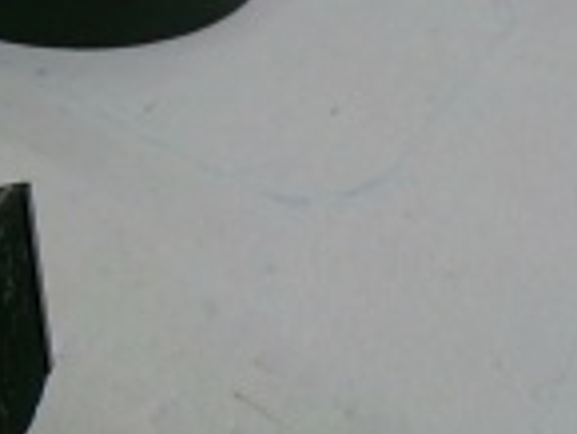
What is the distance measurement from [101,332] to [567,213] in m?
0.145

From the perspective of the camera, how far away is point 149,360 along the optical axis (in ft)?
0.668

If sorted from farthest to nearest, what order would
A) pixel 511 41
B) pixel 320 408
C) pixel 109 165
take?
1. pixel 511 41
2. pixel 109 165
3. pixel 320 408

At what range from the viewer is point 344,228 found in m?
0.246

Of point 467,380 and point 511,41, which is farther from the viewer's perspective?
point 511,41

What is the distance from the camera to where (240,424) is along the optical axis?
0.636 ft

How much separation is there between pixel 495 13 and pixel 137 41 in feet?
0.475

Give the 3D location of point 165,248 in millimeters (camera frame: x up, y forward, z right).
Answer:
(-9, 231, -33)

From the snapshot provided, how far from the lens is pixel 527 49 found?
1.093 ft

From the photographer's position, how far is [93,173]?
24.9 cm

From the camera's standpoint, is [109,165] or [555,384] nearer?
[555,384]

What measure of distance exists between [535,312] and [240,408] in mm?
87

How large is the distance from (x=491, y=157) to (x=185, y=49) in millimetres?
110

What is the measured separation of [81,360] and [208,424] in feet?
0.113

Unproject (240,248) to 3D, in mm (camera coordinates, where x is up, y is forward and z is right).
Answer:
(-9, 235, -13)

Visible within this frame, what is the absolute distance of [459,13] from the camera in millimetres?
347

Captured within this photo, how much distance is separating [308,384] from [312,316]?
2.1 cm

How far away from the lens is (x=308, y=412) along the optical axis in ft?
0.652

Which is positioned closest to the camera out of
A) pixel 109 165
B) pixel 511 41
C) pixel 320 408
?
pixel 320 408

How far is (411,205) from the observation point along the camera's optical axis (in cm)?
25.8

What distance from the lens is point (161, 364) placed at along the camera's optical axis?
20.3 centimetres

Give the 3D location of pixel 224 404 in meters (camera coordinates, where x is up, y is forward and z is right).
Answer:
(-0.043, 0.197, -0.015)

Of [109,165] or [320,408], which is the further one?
[109,165]
